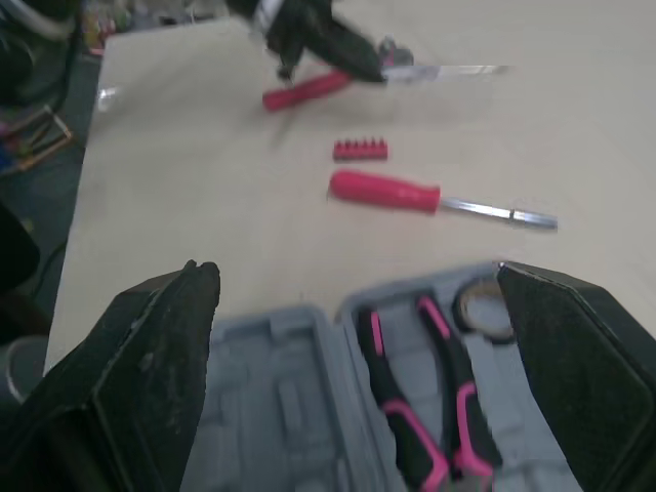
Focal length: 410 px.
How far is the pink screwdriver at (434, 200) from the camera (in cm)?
30.7
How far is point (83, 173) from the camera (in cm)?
36.6
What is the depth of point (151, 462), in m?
0.06
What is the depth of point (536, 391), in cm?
8.2
